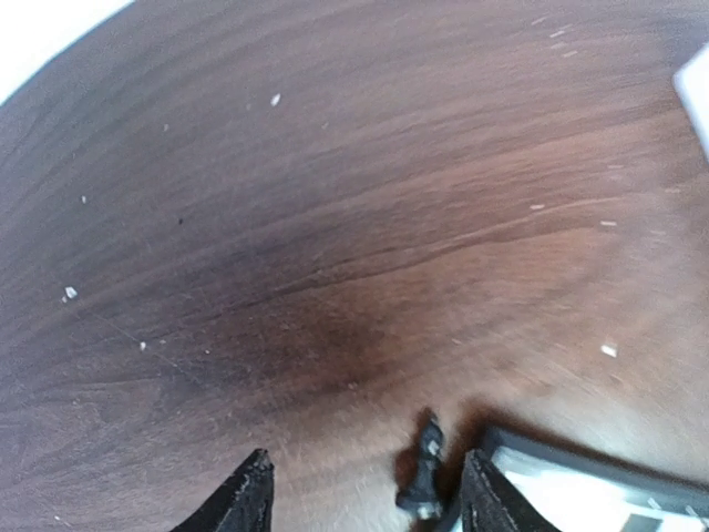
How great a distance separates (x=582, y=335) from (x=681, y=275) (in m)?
0.07

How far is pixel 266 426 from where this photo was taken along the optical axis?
13.8 centimetres

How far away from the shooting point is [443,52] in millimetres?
146

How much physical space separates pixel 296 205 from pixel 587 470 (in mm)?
155

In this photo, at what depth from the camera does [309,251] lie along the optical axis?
142 millimetres

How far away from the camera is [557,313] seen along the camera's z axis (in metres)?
0.13

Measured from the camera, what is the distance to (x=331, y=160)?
14.5 centimetres

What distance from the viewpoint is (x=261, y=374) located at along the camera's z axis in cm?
13.9

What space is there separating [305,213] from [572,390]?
0.425 ft

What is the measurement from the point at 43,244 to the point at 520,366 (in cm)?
24.3

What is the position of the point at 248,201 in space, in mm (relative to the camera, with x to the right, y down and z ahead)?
(-47, -31, 146)

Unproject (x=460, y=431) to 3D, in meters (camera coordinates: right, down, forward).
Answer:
(0.037, 0.060, 0.133)

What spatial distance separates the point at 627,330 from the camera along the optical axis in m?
0.13

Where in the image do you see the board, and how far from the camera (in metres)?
(587, 471), 0.112 metres

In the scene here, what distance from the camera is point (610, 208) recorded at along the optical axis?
136 mm

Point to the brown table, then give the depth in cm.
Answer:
(332, 222), 14.3 cm
